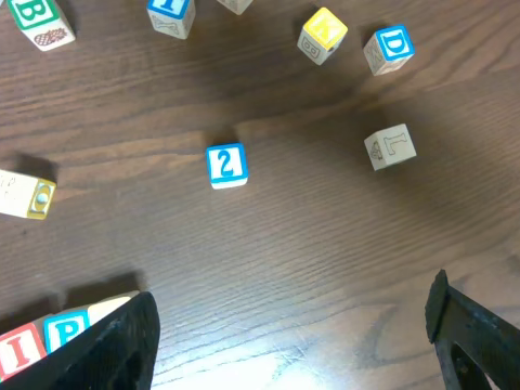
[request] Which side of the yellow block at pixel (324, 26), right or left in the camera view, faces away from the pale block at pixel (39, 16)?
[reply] Right.
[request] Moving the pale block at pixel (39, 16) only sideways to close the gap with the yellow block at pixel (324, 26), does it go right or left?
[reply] Right.
